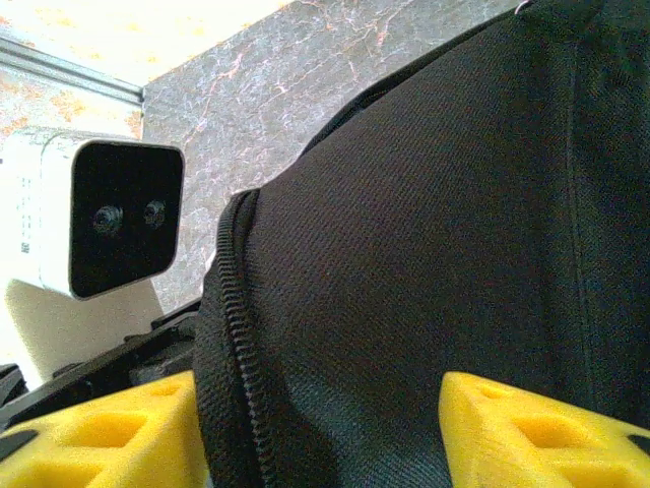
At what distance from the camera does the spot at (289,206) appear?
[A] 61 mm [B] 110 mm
[B] 110 mm
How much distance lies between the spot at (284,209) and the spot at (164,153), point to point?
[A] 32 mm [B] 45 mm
[B] 45 mm
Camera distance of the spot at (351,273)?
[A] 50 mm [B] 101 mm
[B] 101 mm
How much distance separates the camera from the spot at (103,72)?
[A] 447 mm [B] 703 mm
[B] 703 mm
